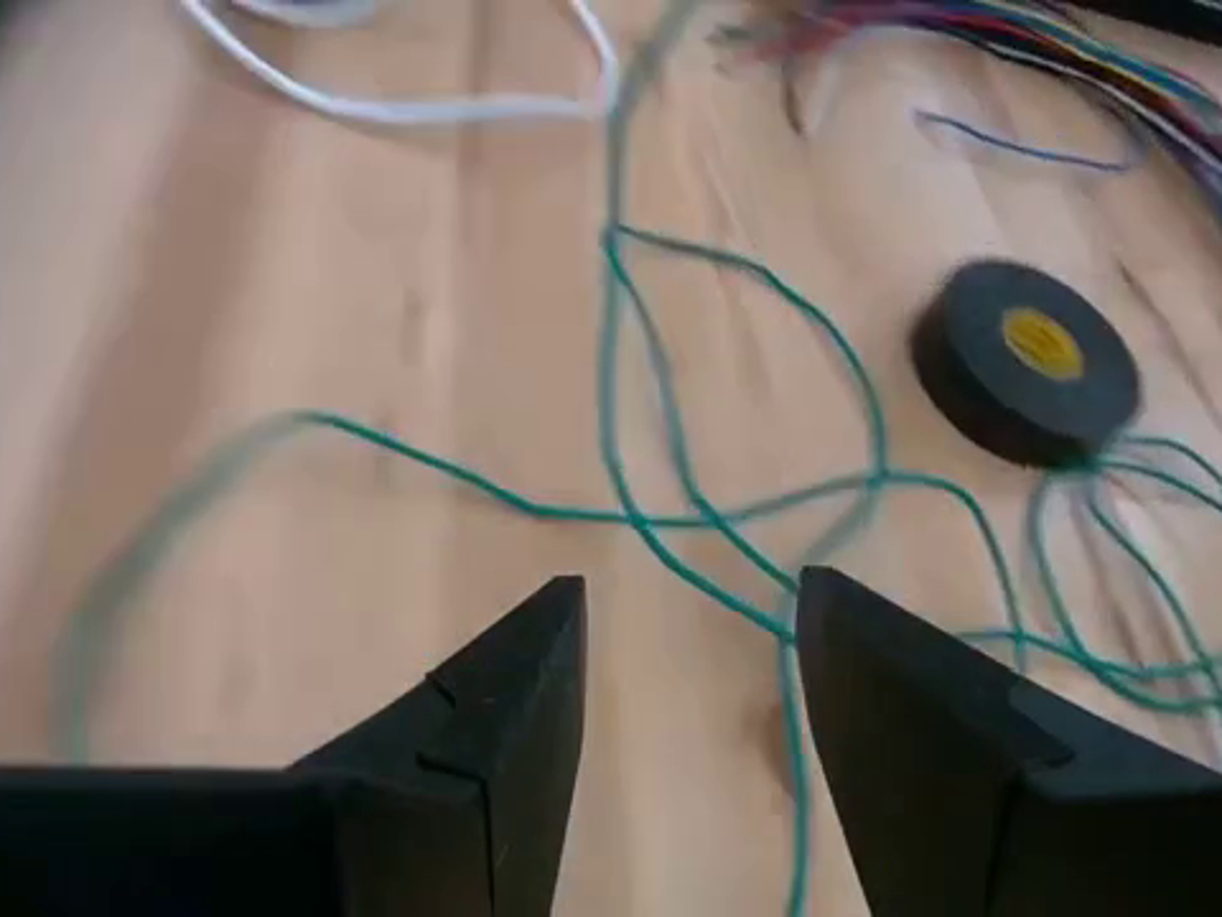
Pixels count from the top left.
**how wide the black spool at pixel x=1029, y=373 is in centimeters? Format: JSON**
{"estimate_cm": 7}

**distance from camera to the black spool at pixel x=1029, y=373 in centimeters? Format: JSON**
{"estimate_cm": 27}

